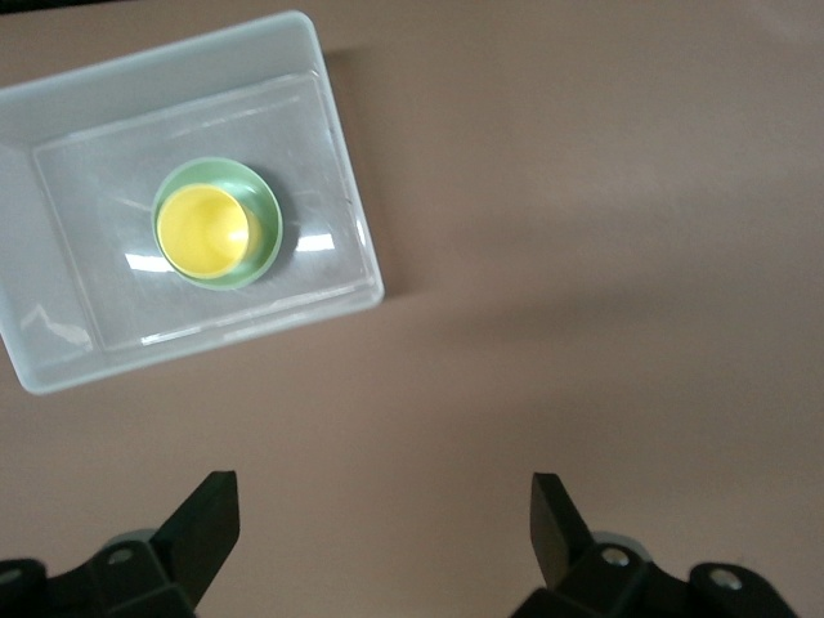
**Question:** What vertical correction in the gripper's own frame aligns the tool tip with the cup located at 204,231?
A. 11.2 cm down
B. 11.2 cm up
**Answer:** B

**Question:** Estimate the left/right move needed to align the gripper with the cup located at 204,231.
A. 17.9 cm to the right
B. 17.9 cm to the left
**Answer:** B

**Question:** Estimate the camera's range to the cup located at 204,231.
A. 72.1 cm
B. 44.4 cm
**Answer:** B

